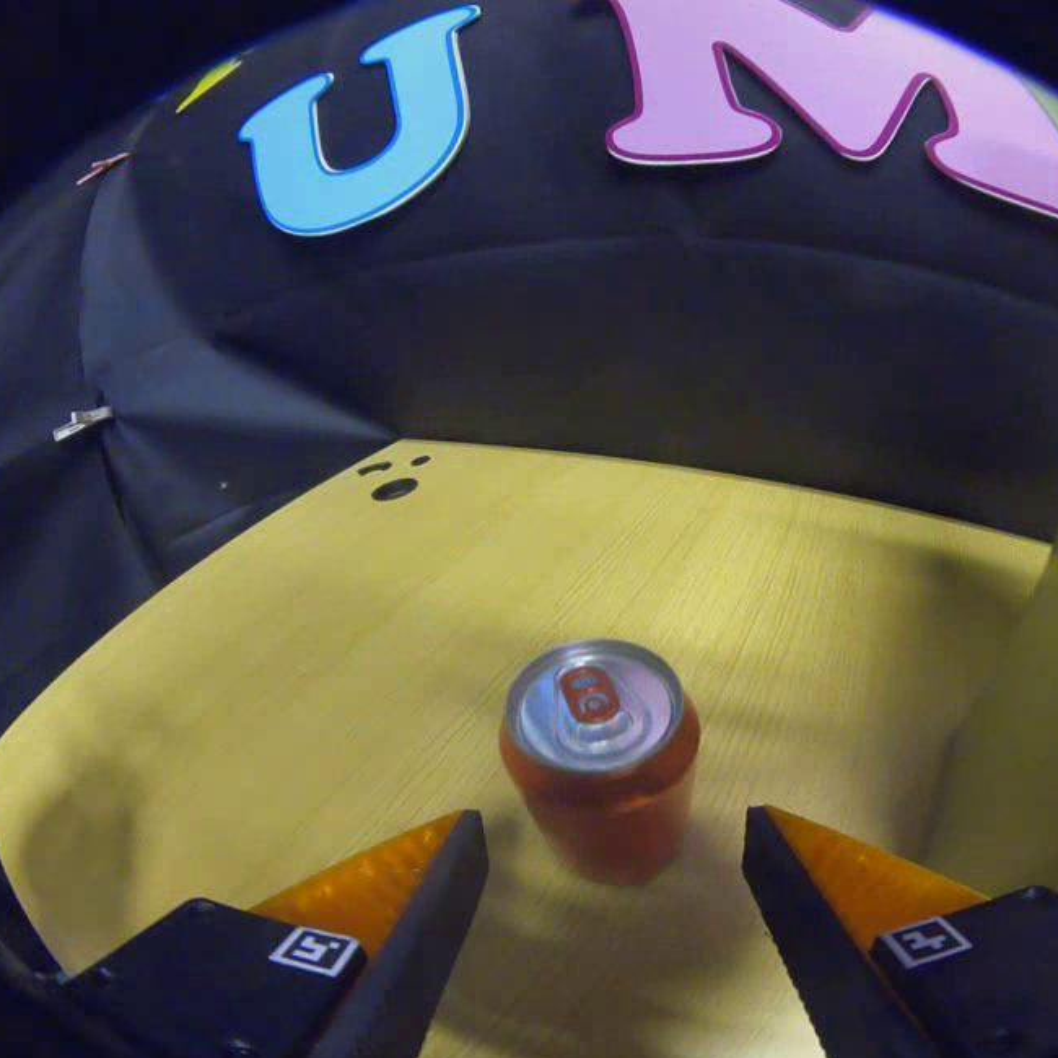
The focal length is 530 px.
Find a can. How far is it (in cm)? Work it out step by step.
Position in the image: (601, 721)
Edge pixels: (500, 746), (690, 772)
Apparent size = √((690 − 500)² + (772 − 746)²) = 192 px
Real size ≈ 5.5 cm
Depth = focal length × real size / apparent size = 530 × 5.5 / 192 = 15.2 cm
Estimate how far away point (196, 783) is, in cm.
24.7
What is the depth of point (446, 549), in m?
0.43
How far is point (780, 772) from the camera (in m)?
0.24
